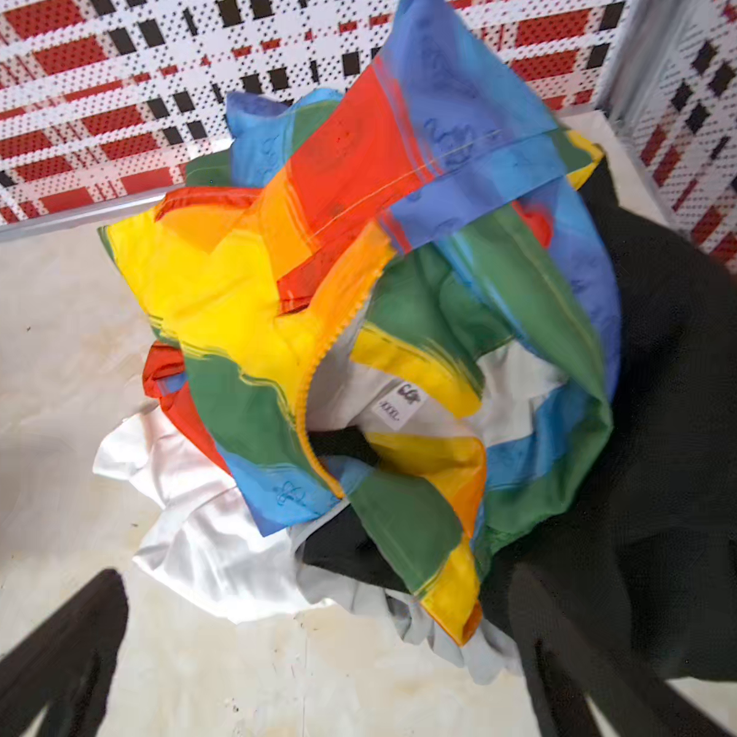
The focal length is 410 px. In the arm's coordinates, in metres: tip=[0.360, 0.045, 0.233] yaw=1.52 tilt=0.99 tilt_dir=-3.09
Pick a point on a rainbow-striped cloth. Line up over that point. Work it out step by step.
Rainbow-striped cloth: at (448, 344)
Going straight down, the gripper lands at: (367, 603)
Gap right in the image ~ 0.048 m
Gap up in the image ~ 0.092 m
Image right, in the arm's axes = (cos(yaw), sin(yaw)) = (cos(1.52), sin(1.52)) = (0.051, 0.999)
Image up, in the arm's axes = (-sin(yaw), cos(yaw)) = (-0.999, 0.051)
Move = gap right * image right + gap up * image up = 0.048 * (0.051, 0.999) + 0.092 * (-0.999, 0.051) = (-0.089, 0.053) m
Goal = tip + move = (0.360, 0.045) + (-0.089, 0.053) = (0.271, 0.098) m
Distance to move = sqrt((-0.089)**2 + 0.053**2) = 0.104 m
Lined up already (within 0.02 m)? 0.104 >= 0.02, so no
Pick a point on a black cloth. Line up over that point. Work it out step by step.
Black cloth: at (702, 487)
Going straight down, the gripper lands at: (367, 603)
Gap right in the image ~ 0.139 m
Gap up in the image ~ 0.035 m
Image right, in the arm's axes = (cos(yaw), sin(yaw)) = (cos(1.52), sin(1.52)) = (0.051, 0.999)
Image up, in the arm's axes = (-sin(yaw), cos(yaw)) = (-0.999, 0.051)
Move = gap right * image right + gap up * image up = 0.139 * (0.051, 0.999) + 0.035 * (-0.999, 0.051) = (-0.028, 0.141) m
Goal = tip + move = (0.360, 0.045) + (-0.028, 0.141) = (0.332, 0.186) m
Distance to move = sqrt((-0.028)**2 + 0.141**2) = 0.144 m
Lined up already (within 0.02 m)? 0.144 >= 0.02, so no
